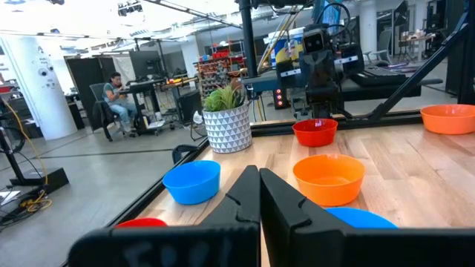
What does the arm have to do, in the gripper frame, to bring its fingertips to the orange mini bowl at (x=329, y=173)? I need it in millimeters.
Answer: right by 138 mm, down by 140 mm, forward by 259 mm
